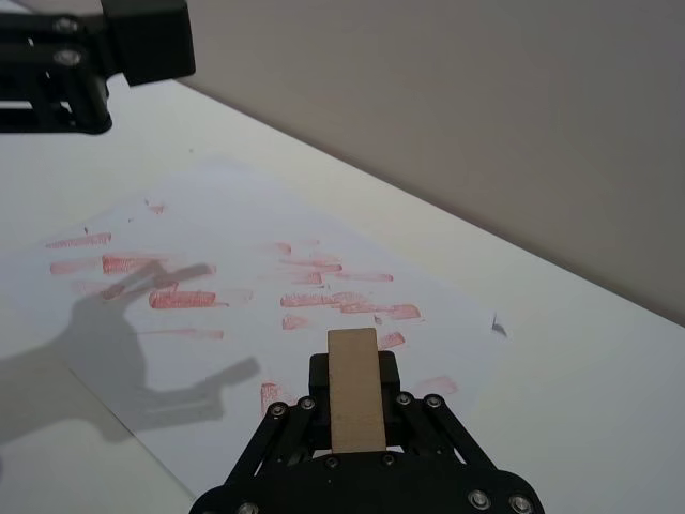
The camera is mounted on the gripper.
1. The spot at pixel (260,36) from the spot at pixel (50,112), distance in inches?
approx. 12.0 inches
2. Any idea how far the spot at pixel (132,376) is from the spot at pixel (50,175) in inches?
approx. 8.5 inches
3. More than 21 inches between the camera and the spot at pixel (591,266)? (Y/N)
N
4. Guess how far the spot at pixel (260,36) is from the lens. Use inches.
approx. 16.1 inches
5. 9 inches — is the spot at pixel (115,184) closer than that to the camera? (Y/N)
N
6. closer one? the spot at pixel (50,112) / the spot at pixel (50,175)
the spot at pixel (50,112)
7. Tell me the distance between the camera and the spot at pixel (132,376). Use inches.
approx. 9.5 inches
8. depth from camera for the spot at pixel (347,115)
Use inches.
approx. 16.0 inches
